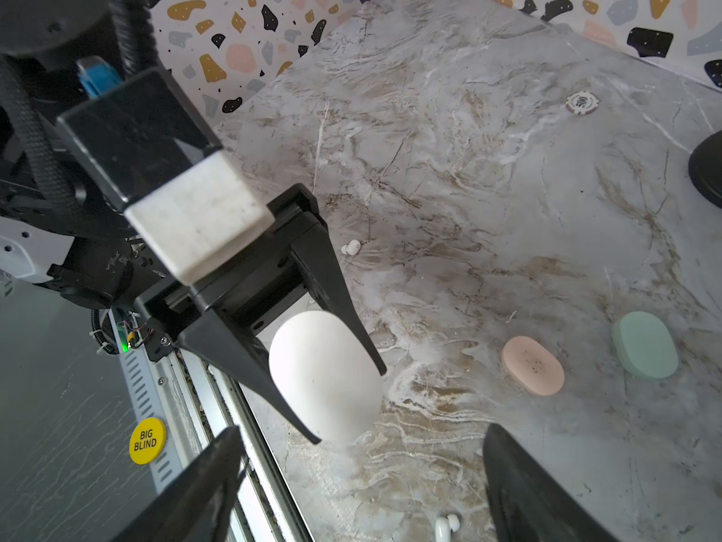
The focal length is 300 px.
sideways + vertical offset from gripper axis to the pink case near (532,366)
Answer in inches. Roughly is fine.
Right: 7 inches / down: 5 inches.
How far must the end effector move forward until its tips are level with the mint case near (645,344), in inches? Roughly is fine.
6 inches.
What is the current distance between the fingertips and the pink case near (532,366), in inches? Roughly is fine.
11 inches.
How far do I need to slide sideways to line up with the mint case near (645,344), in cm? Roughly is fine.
Right: 27 centimetres.
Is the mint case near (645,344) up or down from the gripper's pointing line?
Down.
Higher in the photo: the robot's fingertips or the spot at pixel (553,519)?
The robot's fingertips.
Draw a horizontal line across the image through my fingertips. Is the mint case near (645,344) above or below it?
Above.
